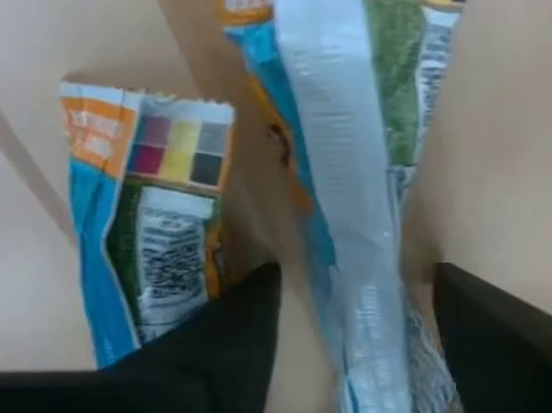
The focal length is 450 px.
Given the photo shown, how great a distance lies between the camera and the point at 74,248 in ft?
0.338

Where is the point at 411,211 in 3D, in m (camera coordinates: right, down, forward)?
(0.030, 0.001, 0.095)

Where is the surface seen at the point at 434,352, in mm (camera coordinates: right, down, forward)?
(40, 36, 108)

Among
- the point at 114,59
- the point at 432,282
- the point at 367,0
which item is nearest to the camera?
the point at 367,0

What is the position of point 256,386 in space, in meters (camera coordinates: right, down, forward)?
(-0.003, 0.034, 0.084)

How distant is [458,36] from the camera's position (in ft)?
0.255

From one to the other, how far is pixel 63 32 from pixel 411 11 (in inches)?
2.36

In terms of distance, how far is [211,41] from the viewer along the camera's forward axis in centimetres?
8.1

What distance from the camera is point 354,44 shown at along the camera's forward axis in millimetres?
62

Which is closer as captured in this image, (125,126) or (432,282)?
(125,126)

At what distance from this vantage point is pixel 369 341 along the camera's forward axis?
0.294 feet

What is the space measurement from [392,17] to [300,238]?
0.051 metres

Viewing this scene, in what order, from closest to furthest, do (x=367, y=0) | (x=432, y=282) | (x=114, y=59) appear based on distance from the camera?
(x=367, y=0), (x=114, y=59), (x=432, y=282)

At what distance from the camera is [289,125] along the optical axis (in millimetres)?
70

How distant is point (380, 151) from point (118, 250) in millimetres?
47

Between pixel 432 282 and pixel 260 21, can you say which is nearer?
pixel 260 21

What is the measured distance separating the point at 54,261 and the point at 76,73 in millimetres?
44

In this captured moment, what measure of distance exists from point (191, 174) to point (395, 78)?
36mm

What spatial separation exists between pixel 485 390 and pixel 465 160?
44mm

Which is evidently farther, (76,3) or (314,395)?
(314,395)

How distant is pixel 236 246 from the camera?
0.102 m

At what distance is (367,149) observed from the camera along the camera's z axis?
6.8 centimetres

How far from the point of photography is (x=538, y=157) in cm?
8.8
